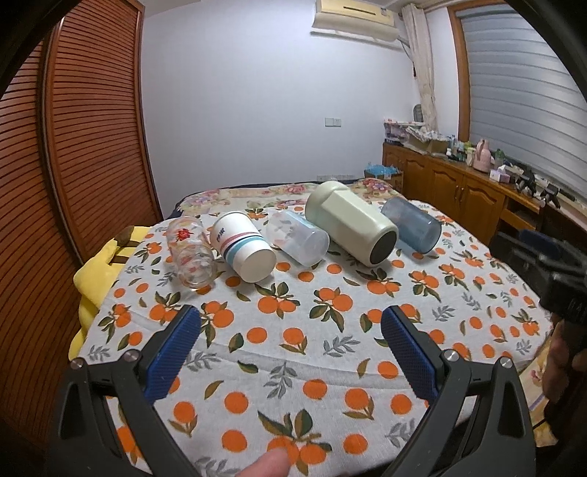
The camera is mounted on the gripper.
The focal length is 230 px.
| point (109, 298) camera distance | 0.24 m |
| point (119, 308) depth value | 0.23 m |
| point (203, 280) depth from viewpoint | 0.27 m |
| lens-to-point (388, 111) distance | 1.99 m |
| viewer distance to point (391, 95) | 1.89 m |
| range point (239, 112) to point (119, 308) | 2.10 m |
